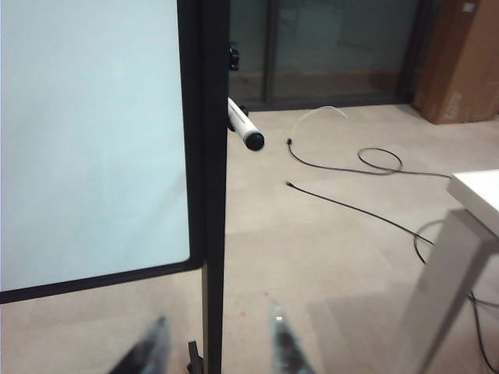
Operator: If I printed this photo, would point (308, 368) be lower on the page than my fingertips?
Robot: Yes.
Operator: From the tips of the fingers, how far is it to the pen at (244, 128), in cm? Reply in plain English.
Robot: The straight-line distance between the gripper tips and the pen at (244, 128) is 19.5 centimetres.
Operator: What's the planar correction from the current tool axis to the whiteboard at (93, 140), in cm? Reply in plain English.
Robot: Aligning the claw with the whiteboard at (93, 140) in the gripper frame takes 12.5 centimetres left and 3.8 centimetres down.
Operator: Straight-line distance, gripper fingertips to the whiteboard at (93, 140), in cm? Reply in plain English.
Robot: Right now, the whiteboard at (93, 140) is 23.9 centimetres from the gripper tips.
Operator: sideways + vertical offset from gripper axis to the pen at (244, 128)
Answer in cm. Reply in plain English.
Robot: The in-plane displacement from the gripper axis to the pen at (244, 128) amounts to 0.2 centimetres left and 2.4 centimetres down.
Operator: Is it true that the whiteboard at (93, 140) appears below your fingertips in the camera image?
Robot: No.
